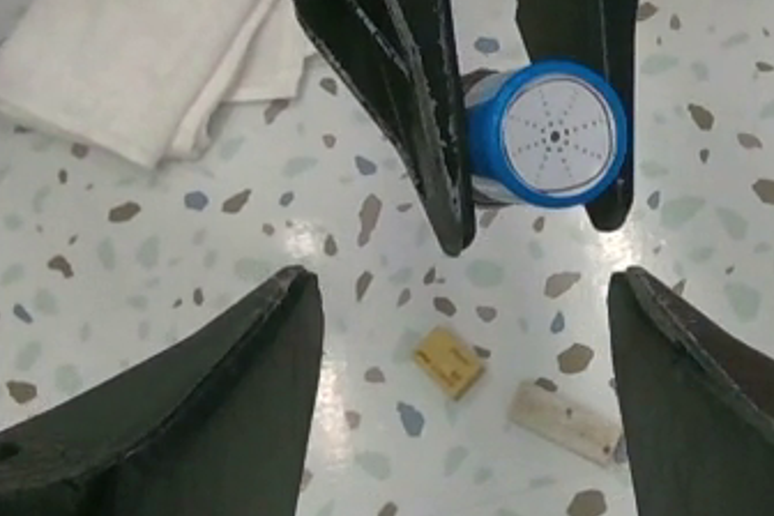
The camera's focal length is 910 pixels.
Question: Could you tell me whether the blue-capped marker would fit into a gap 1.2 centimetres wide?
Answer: No

